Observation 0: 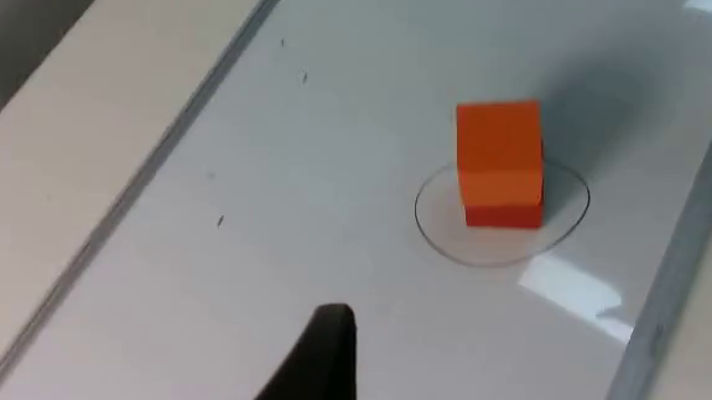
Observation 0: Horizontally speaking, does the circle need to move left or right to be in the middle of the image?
left

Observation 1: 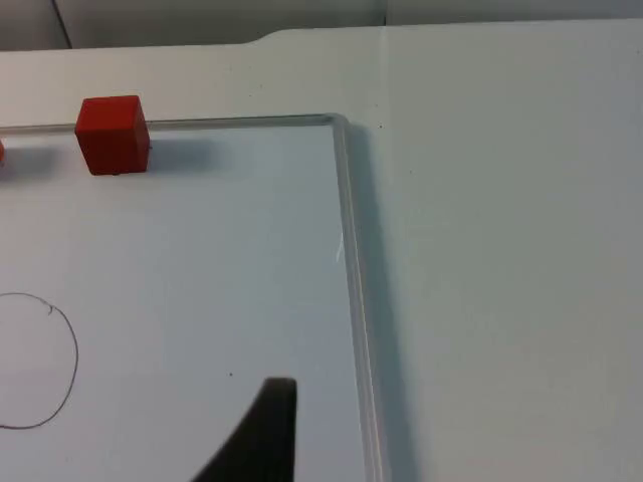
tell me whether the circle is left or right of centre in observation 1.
left

